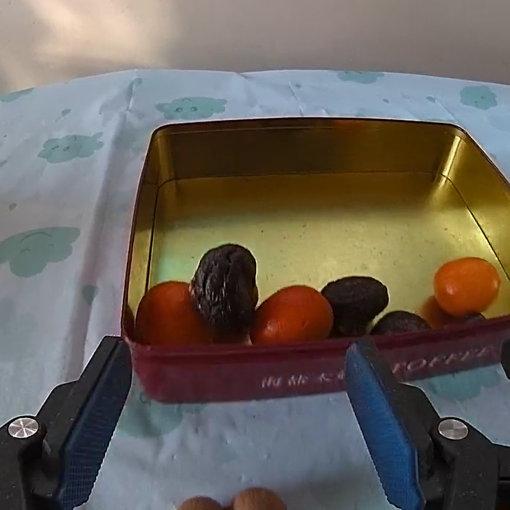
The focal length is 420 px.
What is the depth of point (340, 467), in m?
0.17
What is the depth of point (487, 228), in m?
0.27
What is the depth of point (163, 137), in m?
0.28
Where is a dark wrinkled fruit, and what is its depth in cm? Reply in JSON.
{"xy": [224, 281], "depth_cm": 17.4}
